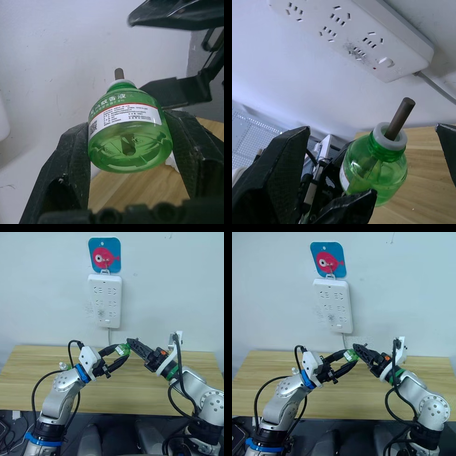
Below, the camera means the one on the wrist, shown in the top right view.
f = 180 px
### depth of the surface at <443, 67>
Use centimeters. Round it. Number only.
22

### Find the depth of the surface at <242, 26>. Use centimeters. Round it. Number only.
33

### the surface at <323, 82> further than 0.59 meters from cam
no

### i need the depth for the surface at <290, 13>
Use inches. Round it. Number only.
8

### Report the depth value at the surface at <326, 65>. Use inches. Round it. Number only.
13

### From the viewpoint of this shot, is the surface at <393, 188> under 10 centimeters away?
no

